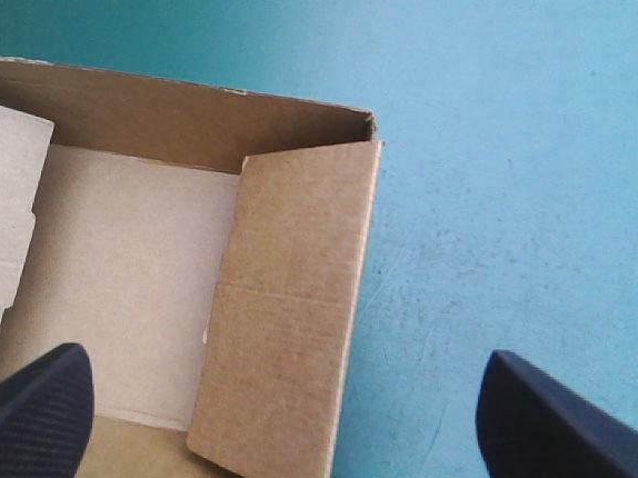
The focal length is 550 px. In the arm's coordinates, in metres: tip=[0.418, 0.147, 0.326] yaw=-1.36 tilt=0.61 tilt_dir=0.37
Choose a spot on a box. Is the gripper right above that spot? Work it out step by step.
Box: at (201, 211)
Where the gripper would land: (321, 379)
Error right in the picture ≈ -0.084 m
Error up in the picture ≈ 0.111 m
Picture right, in the arm's axes = (cos(yaw), sin(yaw)) = (cos(-1.36), sin(-1.36)) = (0.209, -0.978)
Picture up, in the arm's axes = (-sin(yaw), cos(yaw)) = (0.978, 0.209)
Move = error right × picture right + error up × picture up = -0.084 × (0.209, -0.978) + 0.111 × (0.978, 0.209) = (0.091, 0.105) m
Goal = tip + move = (0.418, 0.147) + (0.091, 0.105) = (0.509, 0.252) m
Distance to move = √(0.091² + 0.105²) = 0.139 m
Lined up (within 0.02 m)? 0.139 ≥ 0.02, so no
